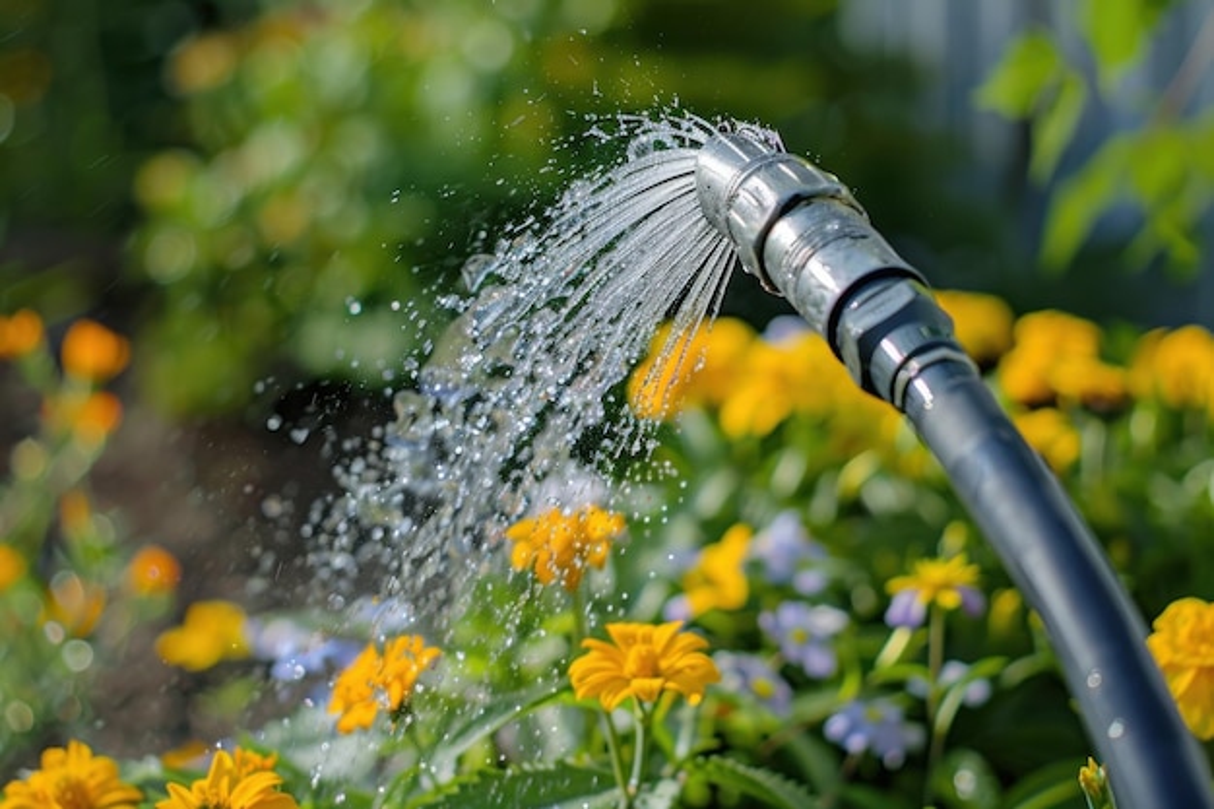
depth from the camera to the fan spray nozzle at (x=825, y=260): 64 centimeters
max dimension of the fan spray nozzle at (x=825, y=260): 8 centimeters
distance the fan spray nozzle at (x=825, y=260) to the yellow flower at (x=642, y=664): 15 centimeters
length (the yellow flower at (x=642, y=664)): 4 centimeters
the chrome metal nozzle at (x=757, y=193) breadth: 3 centimeters
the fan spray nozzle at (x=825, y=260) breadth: 3 centimeters
